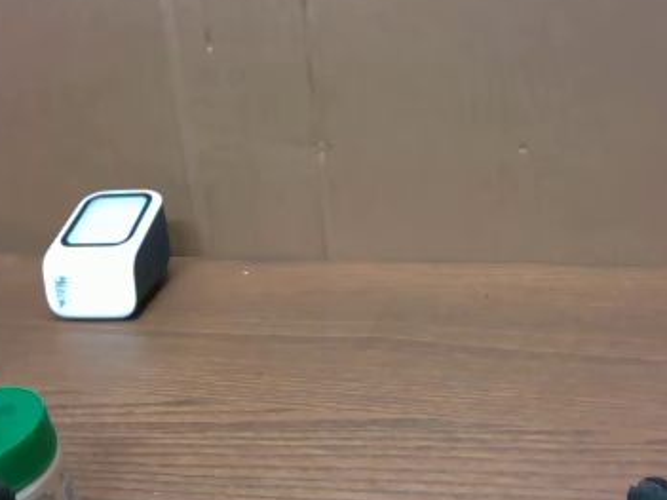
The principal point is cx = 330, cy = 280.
(1) What are the camera-frame x, y, z coordinates of the white barcode scanner, in meters? The axes are x right, y down, z forward.
Solution: (-0.201, -0.020, 0.549)
